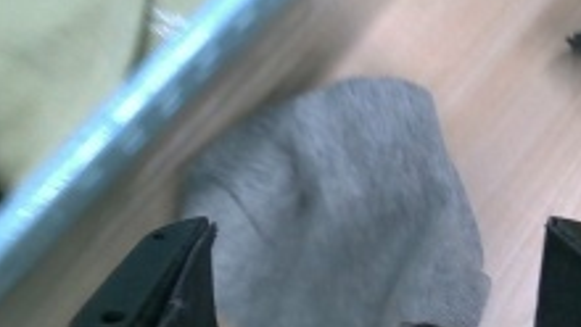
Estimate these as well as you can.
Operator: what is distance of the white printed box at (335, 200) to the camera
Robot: I can't see the white printed box here.
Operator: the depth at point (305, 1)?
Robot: 20.4 cm
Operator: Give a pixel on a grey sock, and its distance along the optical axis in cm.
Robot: (344, 214), 16.2 cm
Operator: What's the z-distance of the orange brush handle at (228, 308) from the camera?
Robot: No orange brush handle in view, so I can't say.
